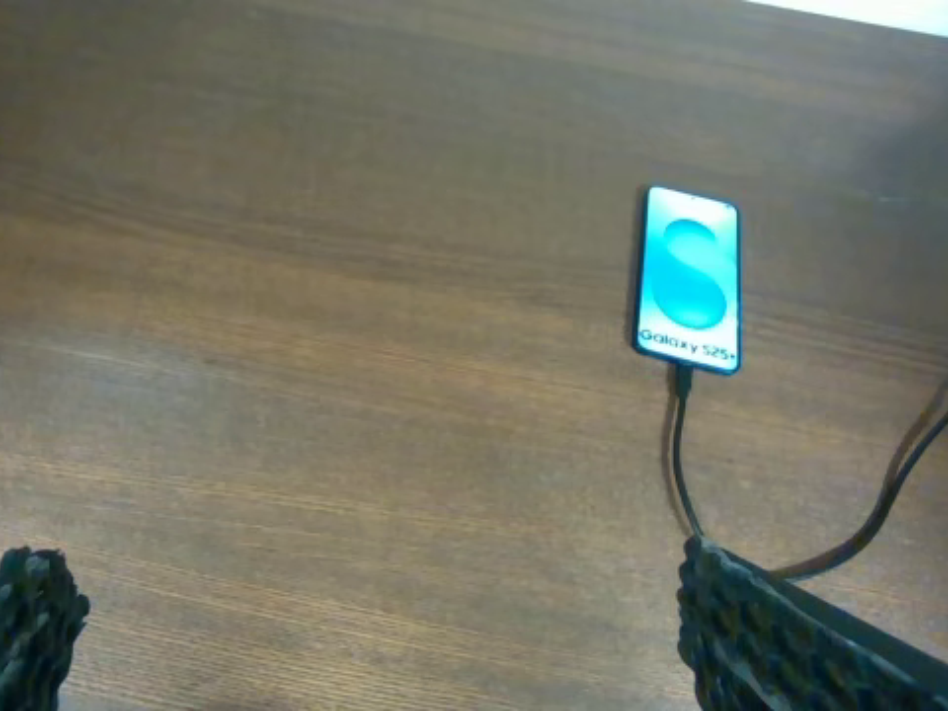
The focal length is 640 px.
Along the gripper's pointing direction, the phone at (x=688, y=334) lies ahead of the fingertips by 34.7 cm.
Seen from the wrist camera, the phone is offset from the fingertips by 21.7 cm right.
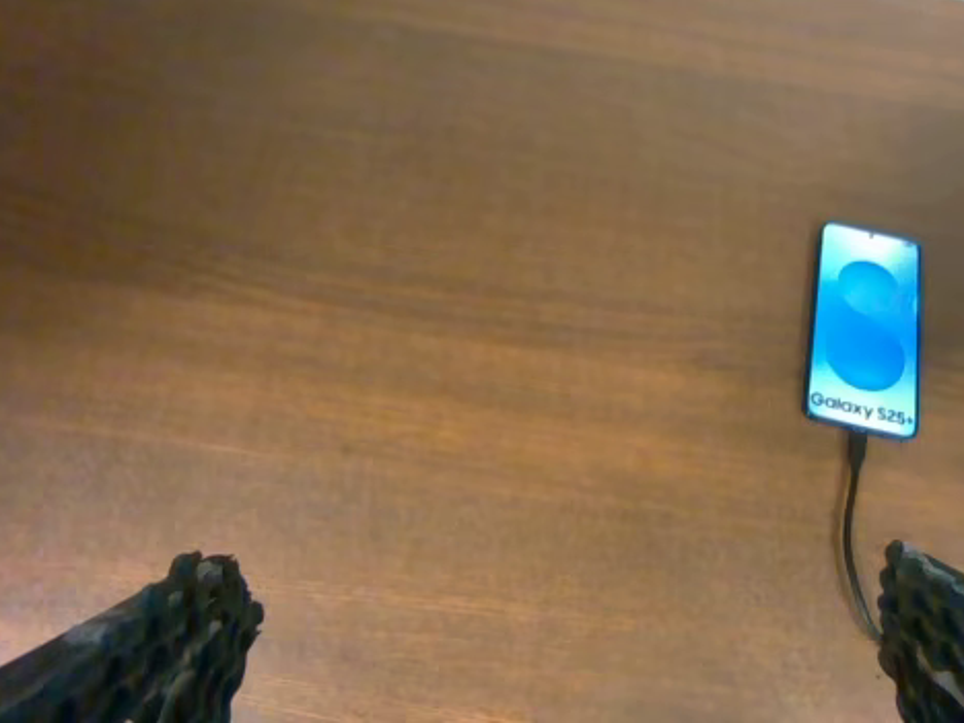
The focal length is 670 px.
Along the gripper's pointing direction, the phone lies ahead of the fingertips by 32.3 cm.
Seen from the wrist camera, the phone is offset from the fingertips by 19.4 cm right.
